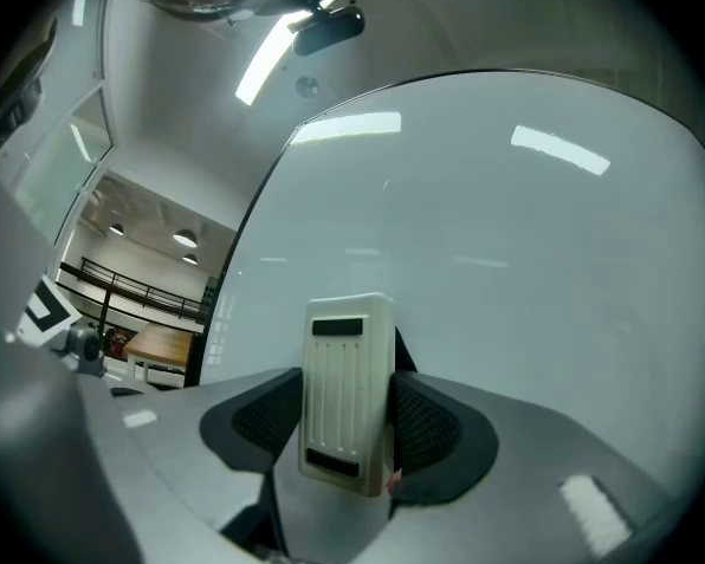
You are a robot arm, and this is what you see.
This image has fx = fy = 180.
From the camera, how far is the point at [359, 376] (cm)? 8.5 cm.
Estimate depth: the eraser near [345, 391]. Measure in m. 0.085 m.
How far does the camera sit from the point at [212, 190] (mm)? 1923 mm.
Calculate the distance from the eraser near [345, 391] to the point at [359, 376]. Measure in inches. 0.5 in.
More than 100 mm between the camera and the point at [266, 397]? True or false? False.
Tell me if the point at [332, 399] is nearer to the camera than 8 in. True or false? True.
